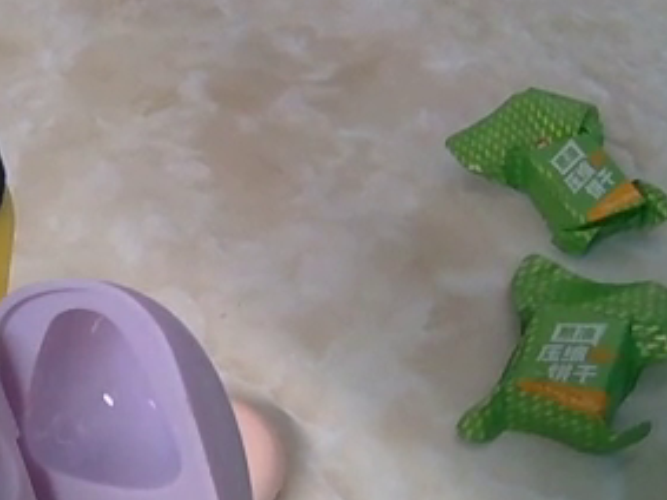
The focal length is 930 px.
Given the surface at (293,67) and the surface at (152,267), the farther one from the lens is the surface at (293,67).
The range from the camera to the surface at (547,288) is 0.362 metres.
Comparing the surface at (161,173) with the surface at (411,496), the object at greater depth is the surface at (161,173).
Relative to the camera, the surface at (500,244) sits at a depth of 0.385 metres.
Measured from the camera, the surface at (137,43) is 0.478 metres away.
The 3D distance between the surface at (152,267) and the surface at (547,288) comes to 0.156 metres.
